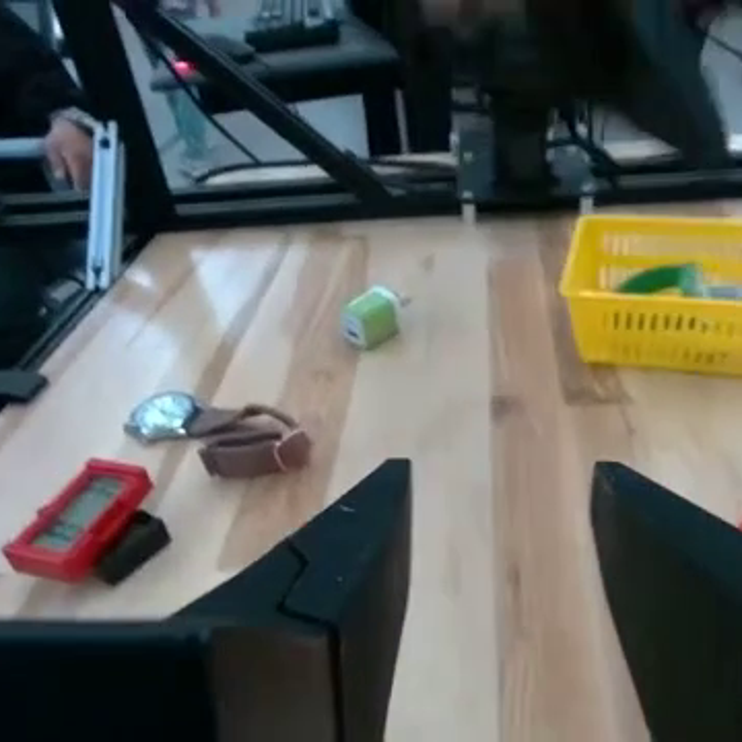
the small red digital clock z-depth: 30.1 centimetres
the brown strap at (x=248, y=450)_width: 5.6 centimetres
